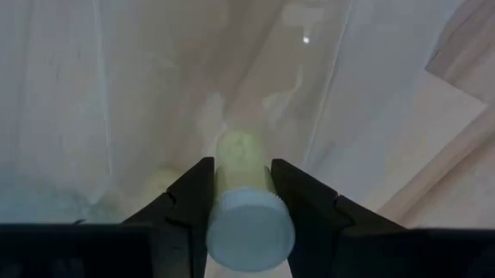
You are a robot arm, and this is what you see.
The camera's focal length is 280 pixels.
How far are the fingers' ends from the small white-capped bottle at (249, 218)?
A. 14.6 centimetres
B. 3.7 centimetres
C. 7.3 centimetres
B. 3.7 centimetres
